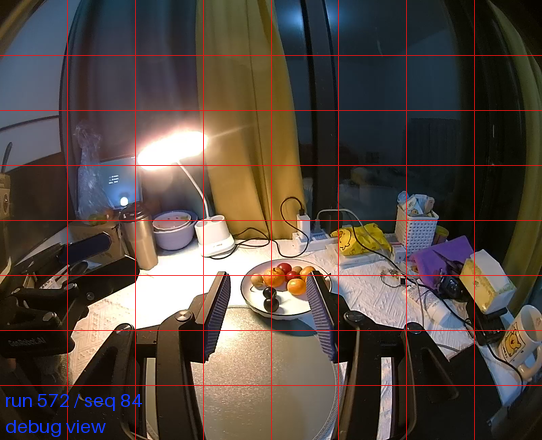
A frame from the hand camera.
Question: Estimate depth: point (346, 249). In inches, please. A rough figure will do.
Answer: 19in

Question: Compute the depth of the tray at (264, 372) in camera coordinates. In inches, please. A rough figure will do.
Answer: 10in

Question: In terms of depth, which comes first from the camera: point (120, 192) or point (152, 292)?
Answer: Point (152, 292)

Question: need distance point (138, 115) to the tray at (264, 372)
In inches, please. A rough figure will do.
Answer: 28in

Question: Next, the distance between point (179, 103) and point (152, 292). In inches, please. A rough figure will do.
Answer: 20in

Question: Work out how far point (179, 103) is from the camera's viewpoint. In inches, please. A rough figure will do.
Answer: 19in

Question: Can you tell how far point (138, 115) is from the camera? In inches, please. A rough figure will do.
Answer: 19in

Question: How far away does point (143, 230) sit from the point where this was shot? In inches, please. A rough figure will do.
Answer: 17in

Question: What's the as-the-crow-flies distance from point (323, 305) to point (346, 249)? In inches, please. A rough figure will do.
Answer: 16in

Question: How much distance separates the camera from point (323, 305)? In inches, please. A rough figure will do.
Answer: 3in

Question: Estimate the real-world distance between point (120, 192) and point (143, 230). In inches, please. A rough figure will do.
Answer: 9in

